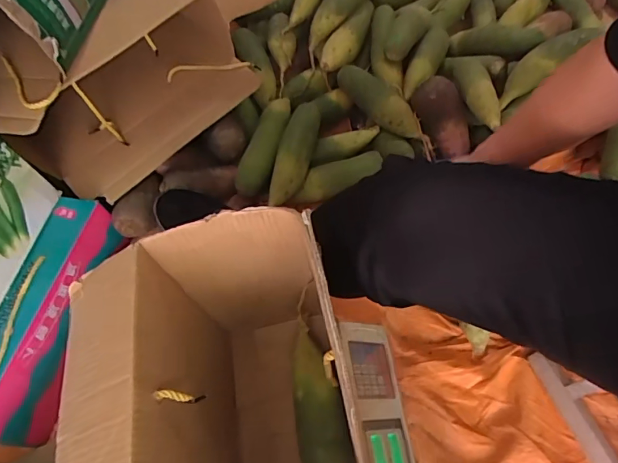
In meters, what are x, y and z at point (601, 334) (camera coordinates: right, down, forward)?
(0.232, 0.082, 0.339)

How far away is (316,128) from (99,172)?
35.4cm

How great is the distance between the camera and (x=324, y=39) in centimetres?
87.8

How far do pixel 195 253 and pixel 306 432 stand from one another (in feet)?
0.764

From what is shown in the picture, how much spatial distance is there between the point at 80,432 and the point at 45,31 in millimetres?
489

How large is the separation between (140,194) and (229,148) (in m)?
0.165

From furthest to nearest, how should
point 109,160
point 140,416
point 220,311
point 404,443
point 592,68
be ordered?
1. point 109,160
2. point 404,443
3. point 220,311
4. point 592,68
5. point 140,416

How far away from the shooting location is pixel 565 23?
861 mm

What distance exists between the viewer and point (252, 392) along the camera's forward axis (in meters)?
0.562

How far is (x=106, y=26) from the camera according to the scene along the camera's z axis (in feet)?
2.186

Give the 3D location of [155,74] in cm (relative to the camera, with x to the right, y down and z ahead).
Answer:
(-26.5, -27.3, 79.9)

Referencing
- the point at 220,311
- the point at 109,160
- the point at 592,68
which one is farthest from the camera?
the point at 109,160

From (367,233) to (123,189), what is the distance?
53.0 centimetres

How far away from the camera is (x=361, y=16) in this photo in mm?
902

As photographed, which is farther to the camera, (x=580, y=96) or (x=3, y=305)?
(x=3, y=305)

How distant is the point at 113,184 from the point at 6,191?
0.463 feet

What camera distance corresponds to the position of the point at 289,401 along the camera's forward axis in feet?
1.776

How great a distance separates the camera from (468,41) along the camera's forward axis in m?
0.838

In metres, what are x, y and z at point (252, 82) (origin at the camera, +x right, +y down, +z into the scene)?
(-0.097, -0.258, 0.782)

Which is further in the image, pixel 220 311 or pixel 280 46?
pixel 280 46

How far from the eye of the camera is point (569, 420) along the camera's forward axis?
584mm

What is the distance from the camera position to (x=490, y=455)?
577mm

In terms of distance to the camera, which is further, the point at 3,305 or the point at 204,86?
the point at 204,86
